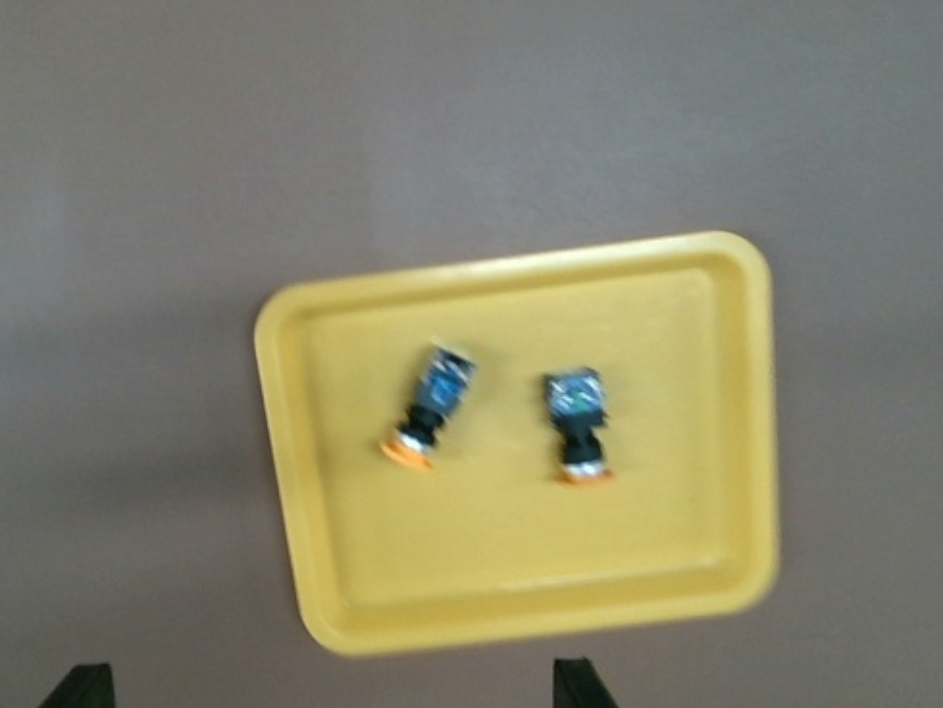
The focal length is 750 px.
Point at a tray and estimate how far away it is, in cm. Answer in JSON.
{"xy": [532, 551], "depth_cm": 54.4}
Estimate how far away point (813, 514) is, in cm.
52.9
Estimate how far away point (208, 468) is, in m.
0.54
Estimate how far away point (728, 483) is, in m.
0.53
